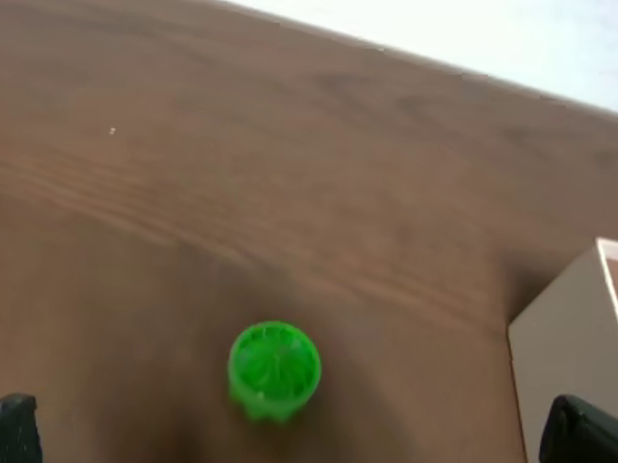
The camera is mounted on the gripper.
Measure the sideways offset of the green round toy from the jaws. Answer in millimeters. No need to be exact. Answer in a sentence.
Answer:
In the left-right direction, the green round toy is displaced from the claw by 6 millimeters left.
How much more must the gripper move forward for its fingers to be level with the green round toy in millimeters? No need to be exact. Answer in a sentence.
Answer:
The axial distance from the jaws to the green round toy is 166 millimeters.
